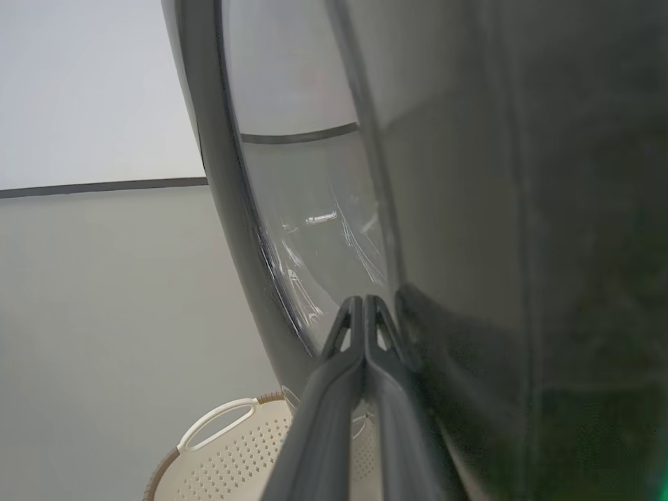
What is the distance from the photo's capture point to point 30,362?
700 millimetres

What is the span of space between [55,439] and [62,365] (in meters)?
0.174

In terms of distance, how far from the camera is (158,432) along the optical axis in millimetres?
566

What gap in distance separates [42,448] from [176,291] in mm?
396

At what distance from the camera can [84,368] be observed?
26.86 inches

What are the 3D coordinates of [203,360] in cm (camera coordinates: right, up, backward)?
(-25.5, -21.7, -68.7)

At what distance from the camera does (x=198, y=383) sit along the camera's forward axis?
645 millimetres

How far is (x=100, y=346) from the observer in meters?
0.729

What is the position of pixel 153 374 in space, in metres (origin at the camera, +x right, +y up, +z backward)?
(-0.341, -0.236, -0.663)

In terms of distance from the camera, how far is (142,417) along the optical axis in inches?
23.28

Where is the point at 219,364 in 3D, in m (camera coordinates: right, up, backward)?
(-0.222, -0.221, -0.679)

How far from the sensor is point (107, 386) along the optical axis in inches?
25.40

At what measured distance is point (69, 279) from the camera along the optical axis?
919 mm

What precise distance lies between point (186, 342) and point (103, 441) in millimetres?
217

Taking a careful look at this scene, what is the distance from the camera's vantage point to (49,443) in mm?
557
